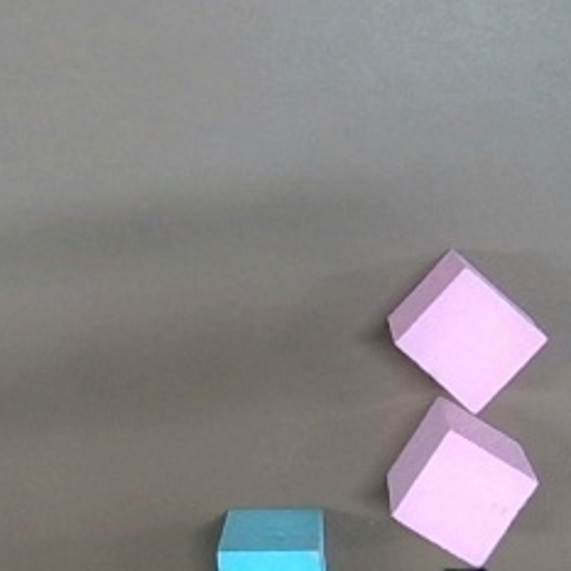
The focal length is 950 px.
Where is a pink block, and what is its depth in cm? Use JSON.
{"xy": [471, 339], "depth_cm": 52.4}
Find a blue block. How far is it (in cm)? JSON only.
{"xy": [275, 547], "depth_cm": 56.6}
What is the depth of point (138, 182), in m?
0.589
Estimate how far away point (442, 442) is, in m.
0.535
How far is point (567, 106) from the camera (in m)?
0.555
